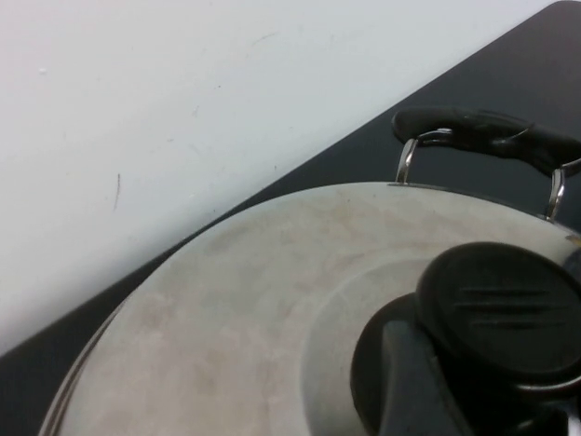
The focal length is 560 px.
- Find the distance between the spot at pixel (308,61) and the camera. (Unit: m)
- 0.448 metres
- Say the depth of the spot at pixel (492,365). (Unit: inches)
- 4.4 inches
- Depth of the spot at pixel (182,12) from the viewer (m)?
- 0.348 metres
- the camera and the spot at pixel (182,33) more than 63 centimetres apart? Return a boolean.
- False
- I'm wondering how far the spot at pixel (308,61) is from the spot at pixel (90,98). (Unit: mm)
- 183 millimetres
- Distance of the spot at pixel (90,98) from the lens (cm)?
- 33.4 centimetres
